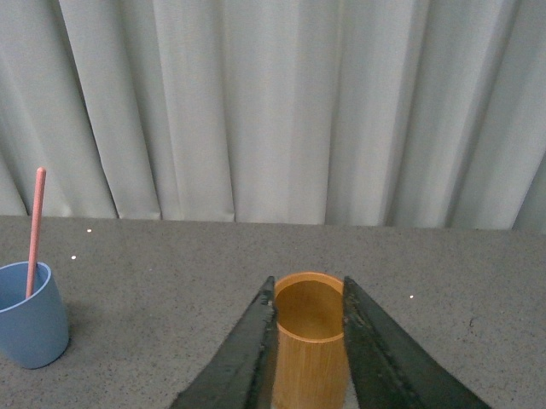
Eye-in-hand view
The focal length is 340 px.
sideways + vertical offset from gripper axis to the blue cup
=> left: 259 mm, then down: 208 mm
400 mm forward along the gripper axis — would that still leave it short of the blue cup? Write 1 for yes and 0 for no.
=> 0
